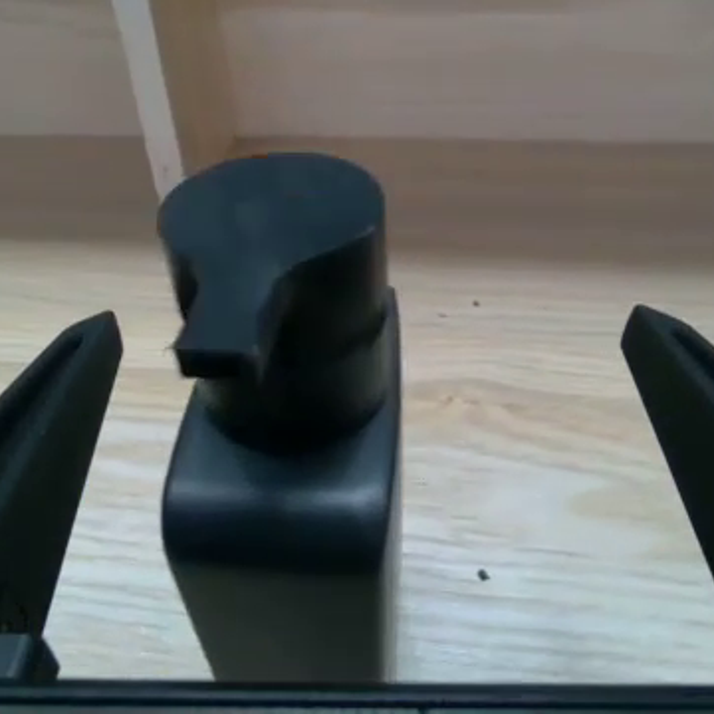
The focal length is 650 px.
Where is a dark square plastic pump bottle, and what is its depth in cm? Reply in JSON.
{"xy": [282, 536], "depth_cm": 9.5}
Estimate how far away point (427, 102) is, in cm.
38.0
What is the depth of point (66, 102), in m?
0.439
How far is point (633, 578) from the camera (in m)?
0.204
